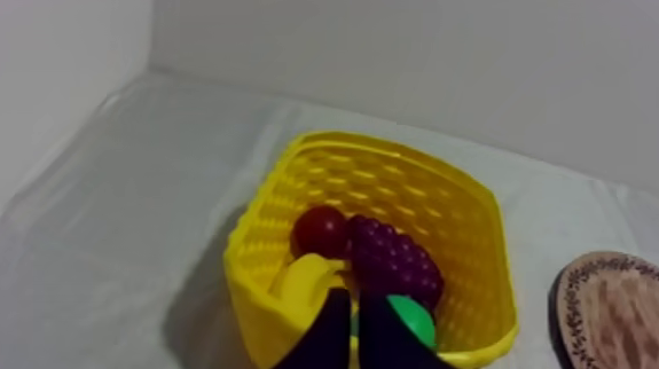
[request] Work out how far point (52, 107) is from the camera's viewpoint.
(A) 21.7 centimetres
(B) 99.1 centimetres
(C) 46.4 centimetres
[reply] (C) 46.4 centimetres
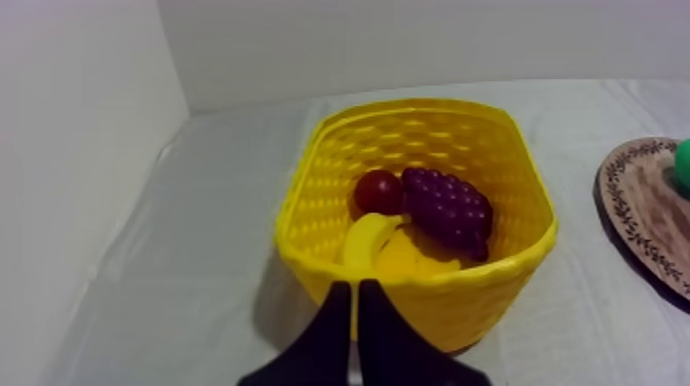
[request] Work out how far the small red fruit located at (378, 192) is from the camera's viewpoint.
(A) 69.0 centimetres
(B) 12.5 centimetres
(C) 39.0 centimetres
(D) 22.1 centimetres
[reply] (C) 39.0 centimetres
